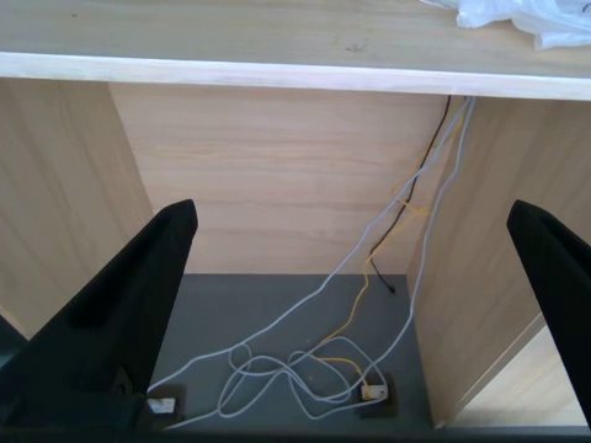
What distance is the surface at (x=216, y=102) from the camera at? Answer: 35.0 inches
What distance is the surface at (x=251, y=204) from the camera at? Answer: 43.4 inches
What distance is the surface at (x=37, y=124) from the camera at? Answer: 25.6 inches
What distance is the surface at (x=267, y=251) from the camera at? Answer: 49.0 inches
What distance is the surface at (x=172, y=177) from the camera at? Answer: 41.0 inches
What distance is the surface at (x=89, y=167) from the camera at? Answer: 31.4 inches
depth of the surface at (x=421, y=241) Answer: 45.7 inches
